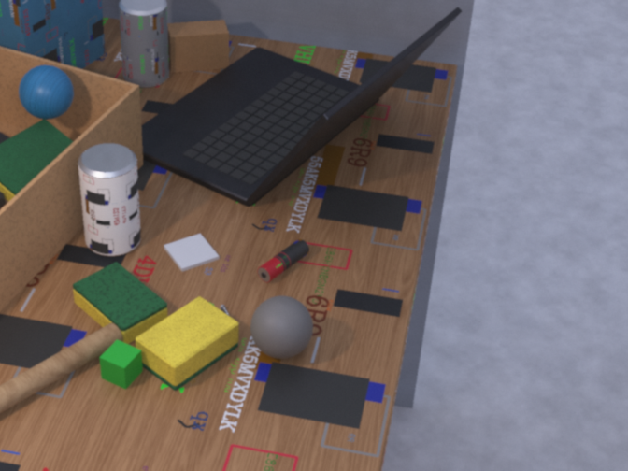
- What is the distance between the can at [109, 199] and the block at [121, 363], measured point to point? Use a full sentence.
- The distance separating the can at [109, 199] and the block at [121, 363] is roughly 0.21 m.
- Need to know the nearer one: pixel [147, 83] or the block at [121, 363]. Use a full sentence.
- Between pixel [147, 83] and the block at [121, 363], the lens is nearest to the block at [121, 363].
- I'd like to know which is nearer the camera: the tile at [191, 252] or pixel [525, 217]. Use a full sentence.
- The nearer to the camera, of the tile at [191, 252] and pixel [525, 217], is the tile at [191, 252].
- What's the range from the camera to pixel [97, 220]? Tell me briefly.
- The distance between the lens and pixel [97, 220] is 1.34 m.
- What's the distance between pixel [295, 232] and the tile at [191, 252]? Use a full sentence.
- The direct distance between pixel [295, 232] and the tile at [191, 252] works out to 0.13 m.
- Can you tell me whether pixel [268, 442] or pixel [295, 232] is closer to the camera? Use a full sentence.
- Looking at pixel [268, 442] and pixel [295, 232], the camera sits closer to pixel [268, 442].
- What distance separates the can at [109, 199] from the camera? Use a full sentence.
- The z-distance from the camera to the can at [109, 199] is 1.32 m.
